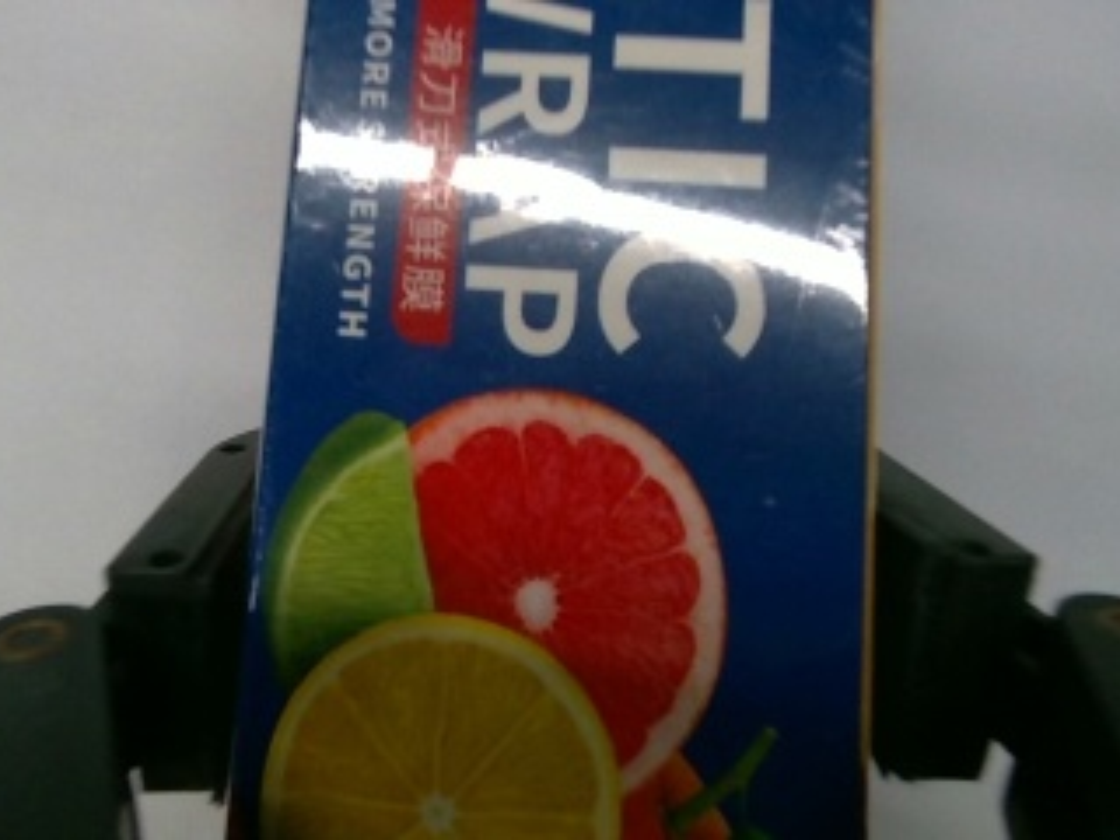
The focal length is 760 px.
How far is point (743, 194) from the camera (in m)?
0.065
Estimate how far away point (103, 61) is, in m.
0.125
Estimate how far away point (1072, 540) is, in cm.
11.6
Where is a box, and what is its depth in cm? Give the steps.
Position in the image: (568, 435)
Endpoints: (267, 420), (866, 420)
Size in the image = 866 - 267 = 599 px
True size: about 4.7 cm
Depth = focal length * true size / size in the image = 760 * 4.7 / 599 = 6.0 cm
